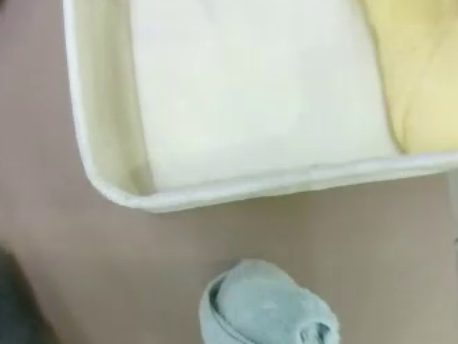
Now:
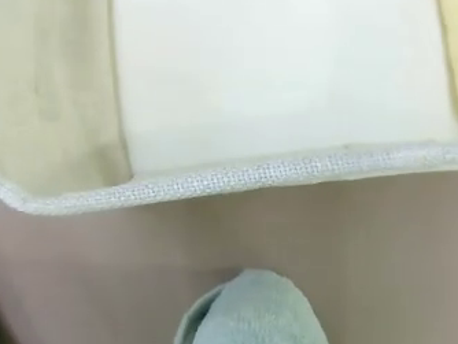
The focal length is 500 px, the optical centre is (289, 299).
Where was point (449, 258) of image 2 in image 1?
[393, 244]
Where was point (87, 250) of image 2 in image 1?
[117, 250]
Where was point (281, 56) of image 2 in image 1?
[264, 100]
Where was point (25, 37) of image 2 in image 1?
[100, 87]
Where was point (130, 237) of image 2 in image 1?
[153, 239]
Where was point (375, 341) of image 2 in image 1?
[342, 311]
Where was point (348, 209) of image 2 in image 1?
[317, 211]
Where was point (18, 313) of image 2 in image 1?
[57, 305]
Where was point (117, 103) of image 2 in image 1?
[141, 136]
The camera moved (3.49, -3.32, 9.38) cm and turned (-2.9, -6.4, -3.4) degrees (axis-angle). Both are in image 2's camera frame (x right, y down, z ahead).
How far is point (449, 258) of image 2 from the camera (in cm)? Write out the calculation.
Same point in image 1: (393, 244)
Lens distortion: too large to triangulate
Estimated depth ≈ 29.4 cm
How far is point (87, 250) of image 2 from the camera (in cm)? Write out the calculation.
Same point in image 1: (117, 250)
Lens distortion: too large to triangulate
Estimated depth ≈ 28.7 cm
